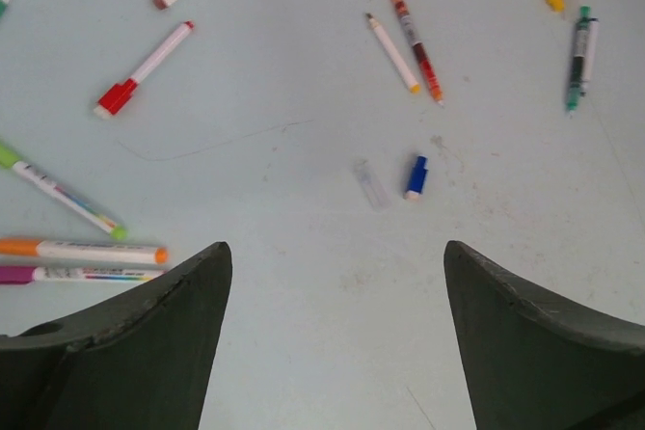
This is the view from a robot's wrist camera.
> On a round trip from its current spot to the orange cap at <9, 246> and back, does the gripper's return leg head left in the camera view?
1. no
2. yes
1
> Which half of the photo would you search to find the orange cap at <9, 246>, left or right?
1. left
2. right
1
